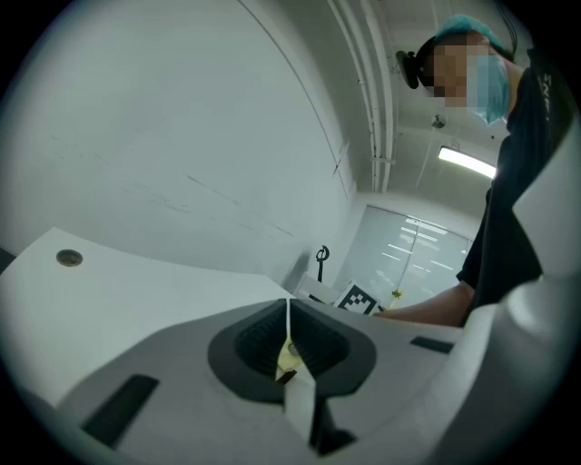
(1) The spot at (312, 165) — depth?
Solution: Approximately 46.8 in
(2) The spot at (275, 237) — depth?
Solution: Approximately 43.5 in
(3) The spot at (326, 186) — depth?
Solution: Approximately 59.4 in
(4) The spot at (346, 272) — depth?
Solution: Approximately 91.0 in
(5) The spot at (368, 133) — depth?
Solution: Approximately 80.9 in
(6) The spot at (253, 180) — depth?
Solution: Approximately 31.0 in
